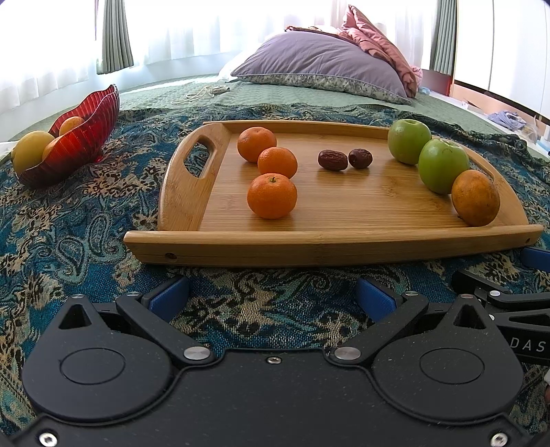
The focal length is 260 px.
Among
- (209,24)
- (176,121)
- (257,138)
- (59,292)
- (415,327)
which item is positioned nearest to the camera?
(415,327)

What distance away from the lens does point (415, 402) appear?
38 millimetres

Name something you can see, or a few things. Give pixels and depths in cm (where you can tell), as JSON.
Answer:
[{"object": "red glass bowl", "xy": [80, 138]}, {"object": "large mottled orange", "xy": [476, 197], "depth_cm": 16.2}, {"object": "bamboo tray", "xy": [326, 248], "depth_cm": 14.7}, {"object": "purple pillow", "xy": [319, 68], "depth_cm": 80.2}]

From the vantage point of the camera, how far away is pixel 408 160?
26.8 cm

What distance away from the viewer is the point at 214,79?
1.06m

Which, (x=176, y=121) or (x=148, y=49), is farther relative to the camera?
(x=148, y=49)

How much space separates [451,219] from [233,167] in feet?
0.72

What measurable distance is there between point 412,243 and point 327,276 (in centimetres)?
5.9

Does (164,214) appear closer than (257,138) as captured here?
Yes

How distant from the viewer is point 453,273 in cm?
15.1

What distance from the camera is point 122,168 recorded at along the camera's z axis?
0.28 meters

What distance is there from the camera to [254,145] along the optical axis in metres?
0.25

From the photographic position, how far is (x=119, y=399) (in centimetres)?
3.7

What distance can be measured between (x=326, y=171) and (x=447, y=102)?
1.16 m

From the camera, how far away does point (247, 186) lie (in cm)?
22.9

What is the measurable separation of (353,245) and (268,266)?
0.172ft

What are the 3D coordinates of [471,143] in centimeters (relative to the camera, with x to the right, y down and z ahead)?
(42.9, -16.0, 41.9)

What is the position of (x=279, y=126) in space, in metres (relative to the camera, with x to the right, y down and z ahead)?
(0.008, -0.126, 0.343)
